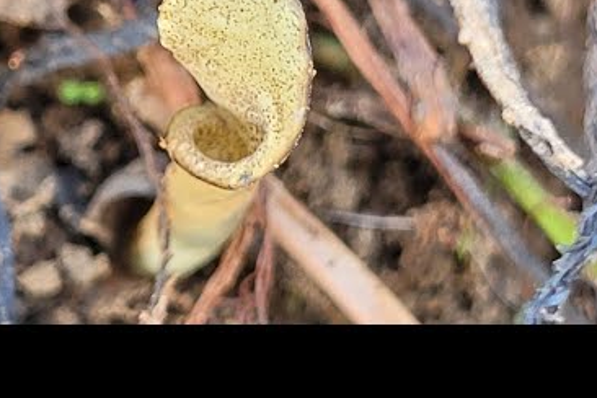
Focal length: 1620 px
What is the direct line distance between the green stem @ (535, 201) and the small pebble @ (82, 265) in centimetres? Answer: 5.8
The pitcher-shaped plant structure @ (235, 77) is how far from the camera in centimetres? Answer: 15.6
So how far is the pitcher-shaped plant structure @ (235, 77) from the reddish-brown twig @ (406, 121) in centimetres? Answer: 5.1
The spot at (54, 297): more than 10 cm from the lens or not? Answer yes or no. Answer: yes
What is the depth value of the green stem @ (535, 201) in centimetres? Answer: 19.7
